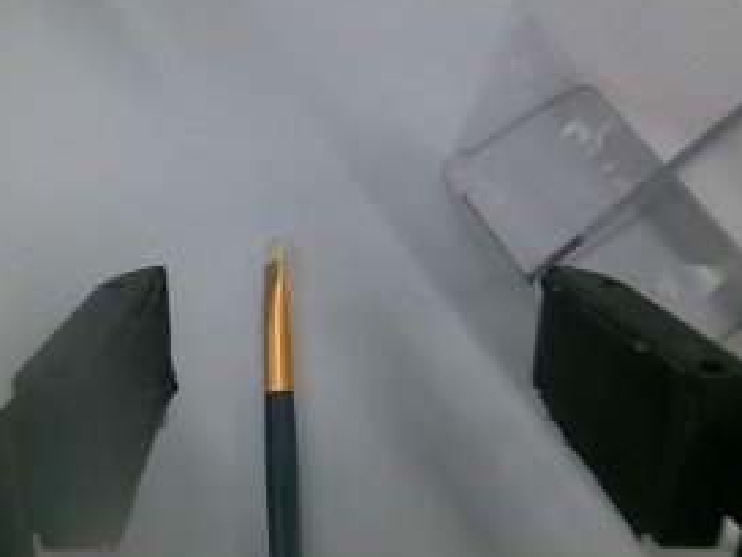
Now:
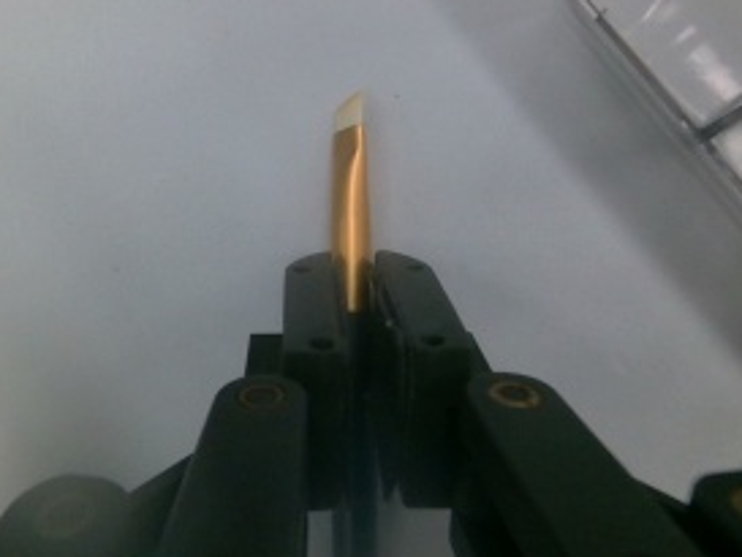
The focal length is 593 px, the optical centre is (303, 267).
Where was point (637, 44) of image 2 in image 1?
[487, 216]
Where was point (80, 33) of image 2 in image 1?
[109, 179]
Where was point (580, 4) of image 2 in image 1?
[451, 186]
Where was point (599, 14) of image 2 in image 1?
[463, 194]
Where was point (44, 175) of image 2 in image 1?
[74, 276]
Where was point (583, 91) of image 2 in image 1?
[452, 244]
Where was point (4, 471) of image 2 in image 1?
hidden
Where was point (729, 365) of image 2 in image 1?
[543, 438]
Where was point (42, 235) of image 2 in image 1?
[68, 319]
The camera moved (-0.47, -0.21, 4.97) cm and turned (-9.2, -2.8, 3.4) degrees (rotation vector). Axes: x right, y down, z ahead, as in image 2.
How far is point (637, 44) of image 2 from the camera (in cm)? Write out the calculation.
Match in image 1: (487, 216)
Lens distortion: small
Corrected for the turn = (487, 216) rotated by (9.2, 2.8, -3.4) degrees = (519, 104)
Parallax in x = 519 - 637 = -118 px
Pixels from centre = 519 - 303 = 216 px
Depth = (focal length * move right - pixels from centre * move ahead) / parallax = (593 * (-0.47) - 216 * 4.97) / (-118) = (-278.71 - 1073.52) / (-118) = -1352.23 / (-118) = 11.5 cm
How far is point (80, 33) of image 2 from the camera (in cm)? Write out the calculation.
Match in image 1: (109, 179)
Lens distortion: small
Corrected for the turn = (109, 179) rotated by (9.2, 2.8, -3.4) degrees = (126, 92)
Parallax in y = 92 - 33 = 59 px
Pixels from centre = 92 - 267 = -175 px
Depth = (focal length * move down - pixels from centre * move ahead) / parallax = (593 * (-0.21) - (-175) * 4.97) / 59 = (-124.53 - (-869.75)) / 59 = 745.22 / 59 = 12.6 cm
